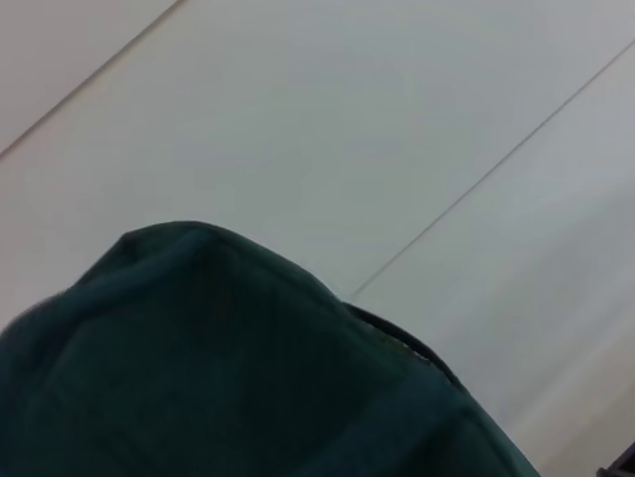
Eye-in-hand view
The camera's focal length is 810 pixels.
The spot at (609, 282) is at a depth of 111.6 cm.
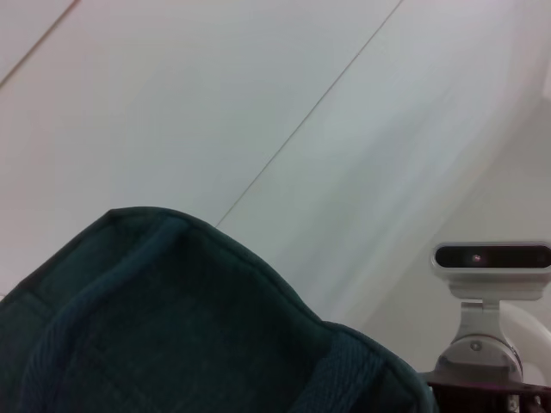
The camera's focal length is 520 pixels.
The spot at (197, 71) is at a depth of 54.0 cm.
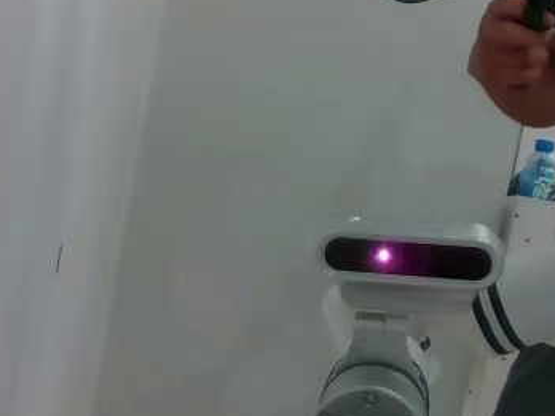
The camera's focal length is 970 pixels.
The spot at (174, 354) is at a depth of 166.3 cm.
